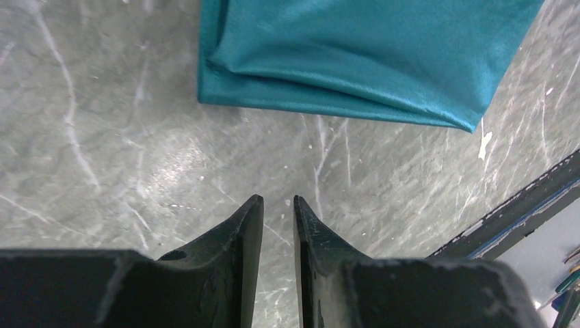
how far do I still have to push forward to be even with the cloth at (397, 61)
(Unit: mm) 101
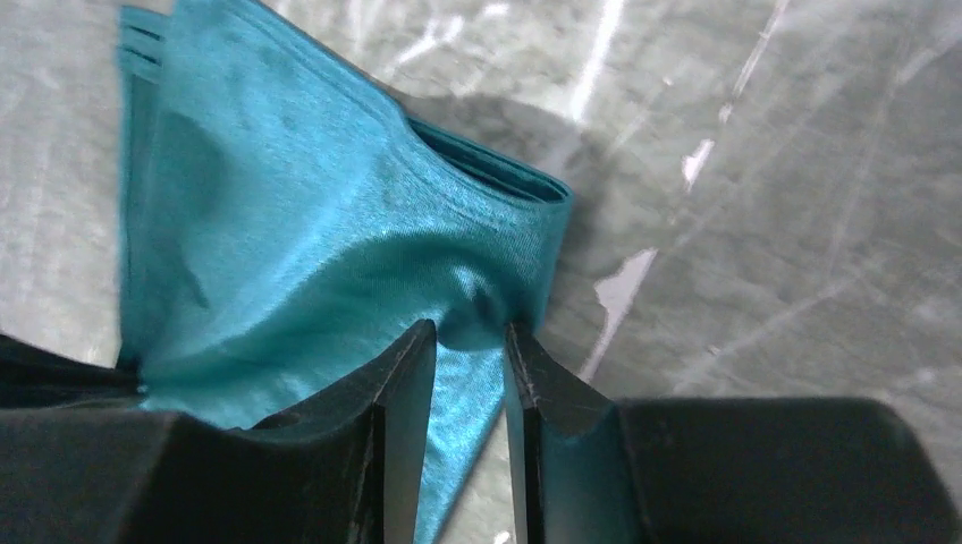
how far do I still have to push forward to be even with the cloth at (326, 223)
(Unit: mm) 49
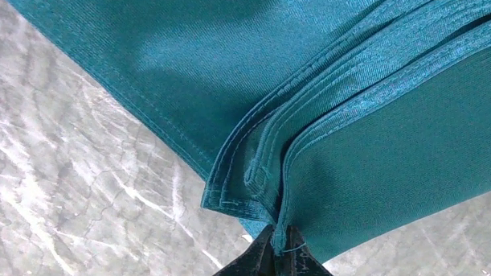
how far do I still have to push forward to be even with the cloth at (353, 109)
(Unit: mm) 26
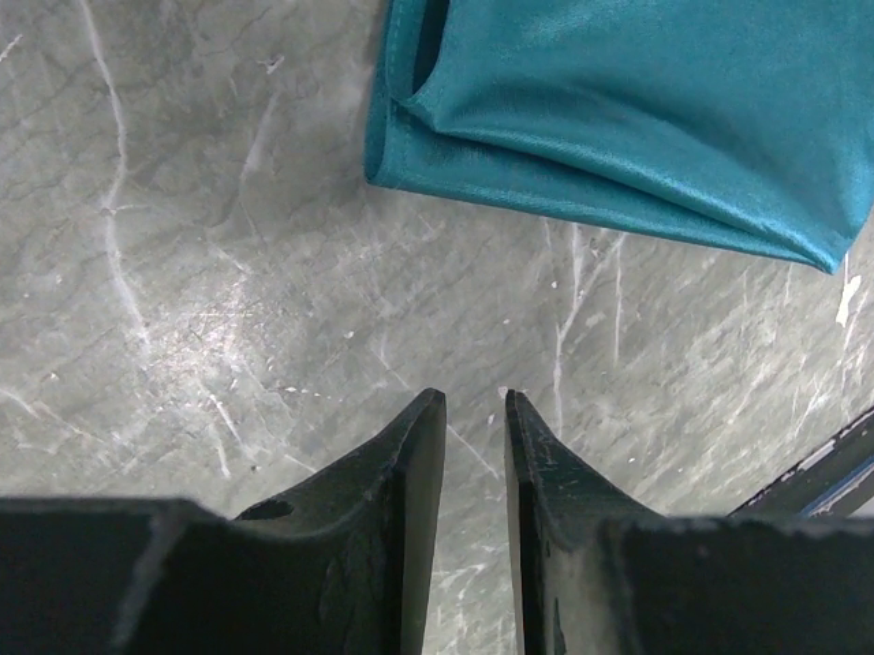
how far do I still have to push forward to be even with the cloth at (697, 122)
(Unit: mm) 111
